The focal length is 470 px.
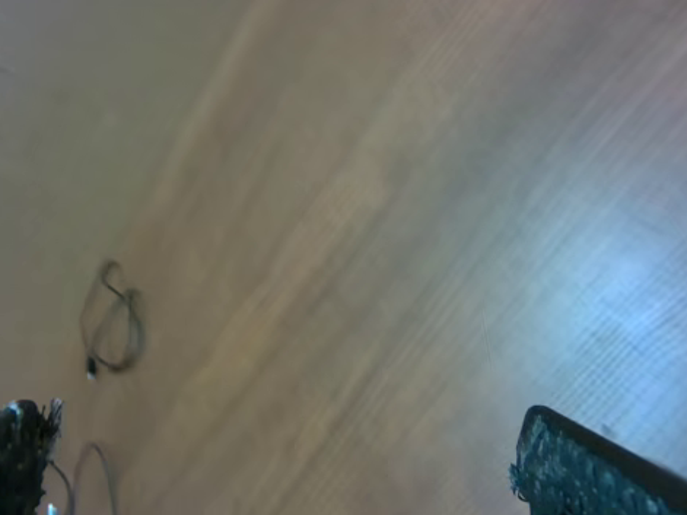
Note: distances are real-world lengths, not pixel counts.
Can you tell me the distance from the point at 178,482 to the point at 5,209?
19.99 inches

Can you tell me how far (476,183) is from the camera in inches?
15.10

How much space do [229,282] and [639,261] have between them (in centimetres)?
41.7

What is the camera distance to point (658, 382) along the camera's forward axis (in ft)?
0.932

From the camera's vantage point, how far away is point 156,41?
2.167 feet

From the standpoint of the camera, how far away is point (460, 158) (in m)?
0.397

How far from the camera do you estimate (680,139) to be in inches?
11.88

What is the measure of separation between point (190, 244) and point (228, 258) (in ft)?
0.343

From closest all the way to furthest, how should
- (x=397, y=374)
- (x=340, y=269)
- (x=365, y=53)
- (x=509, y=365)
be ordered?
(x=509, y=365), (x=397, y=374), (x=340, y=269), (x=365, y=53)

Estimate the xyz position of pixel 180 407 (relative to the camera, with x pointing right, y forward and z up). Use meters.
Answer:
(-0.211, 0.590, -0.194)

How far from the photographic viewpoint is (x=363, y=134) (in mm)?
473

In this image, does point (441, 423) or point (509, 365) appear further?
point (441, 423)

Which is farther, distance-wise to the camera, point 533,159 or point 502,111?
point 502,111

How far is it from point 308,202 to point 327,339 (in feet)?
0.491

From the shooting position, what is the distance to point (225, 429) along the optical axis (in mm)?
522

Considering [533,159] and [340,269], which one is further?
[340,269]

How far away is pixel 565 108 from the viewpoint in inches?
13.76

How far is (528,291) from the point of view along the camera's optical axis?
1.116 feet

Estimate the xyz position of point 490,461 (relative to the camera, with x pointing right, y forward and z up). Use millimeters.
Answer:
(99, 333, -139)

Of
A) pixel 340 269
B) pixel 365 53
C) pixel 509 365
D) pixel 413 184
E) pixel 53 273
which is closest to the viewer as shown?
pixel 509 365

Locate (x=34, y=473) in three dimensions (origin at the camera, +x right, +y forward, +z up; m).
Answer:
(-0.057, 0.082, -0.040)

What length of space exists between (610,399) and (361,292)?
205 mm

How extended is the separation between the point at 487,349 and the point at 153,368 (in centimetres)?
49.0
